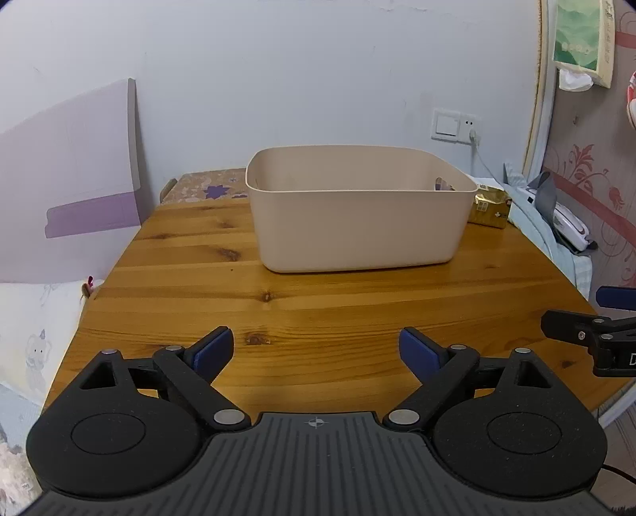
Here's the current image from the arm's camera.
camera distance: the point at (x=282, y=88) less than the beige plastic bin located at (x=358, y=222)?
no
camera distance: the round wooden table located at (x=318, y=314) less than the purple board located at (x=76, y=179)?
yes
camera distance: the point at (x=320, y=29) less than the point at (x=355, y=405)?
no
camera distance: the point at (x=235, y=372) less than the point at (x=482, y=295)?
yes
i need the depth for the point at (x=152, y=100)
About 59.4 centimeters from the camera.
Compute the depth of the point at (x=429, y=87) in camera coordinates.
It's about 66.0 centimeters away.
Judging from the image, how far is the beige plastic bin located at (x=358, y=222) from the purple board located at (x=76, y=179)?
The distance is about 75.5 centimeters.
